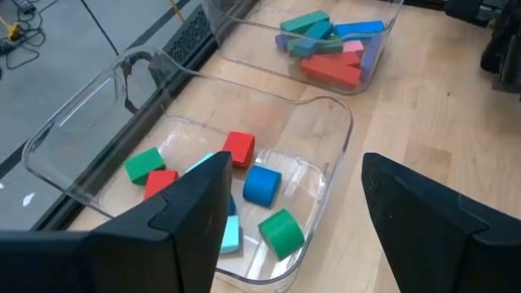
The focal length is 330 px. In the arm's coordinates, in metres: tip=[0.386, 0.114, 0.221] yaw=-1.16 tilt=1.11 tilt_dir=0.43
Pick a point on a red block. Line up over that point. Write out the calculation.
Red block: at (241, 141)
Where the gripper would land: below the picture
Error right in the picture ≈ -0.050 m
Error up in the picture ≈ 0.166 m
Picture right, in the arm's axes = (cos(yaw), sin(yaw)) = (cos(-1.16), sin(-1.16)) = (0.399, -0.917)
Picture up, in the arm's axes = (-sin(yaw), cos(yaw)) = (0.917, 0.399)
Move = error right × picture right + error up × picture up = -0.050 × (0.399, -0.917) + 0.166 × (0.917, 0.399) = (0.132, 0.112) m
Goal = tip + move = (0.386, 0.114) + (0.132, 0.112) = (0.518, 0.226) m
Length of the move = √(0.132² + 0.112²) = 0.173 m
Lined up before moving (within 0.02 m)? 0.173 ≥ 0.02, so no
